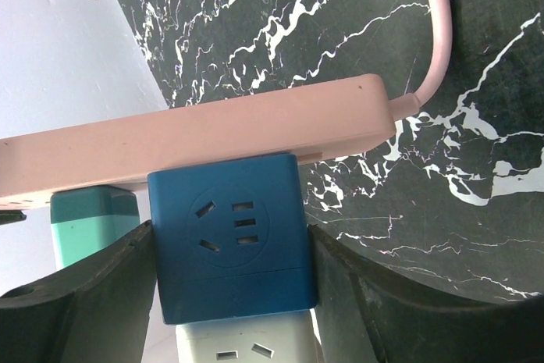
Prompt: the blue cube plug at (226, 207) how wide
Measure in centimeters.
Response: The blue cube plug at (226, 207): about 6 centimeters.

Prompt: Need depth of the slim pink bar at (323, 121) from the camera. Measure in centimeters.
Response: Close to 13 centimeters.

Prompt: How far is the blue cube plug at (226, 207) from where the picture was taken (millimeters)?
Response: The blue cube plug at (226, 207) sits about 128 millimeters away.

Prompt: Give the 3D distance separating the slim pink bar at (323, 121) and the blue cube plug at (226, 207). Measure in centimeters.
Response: Approximately 5 centimeters.

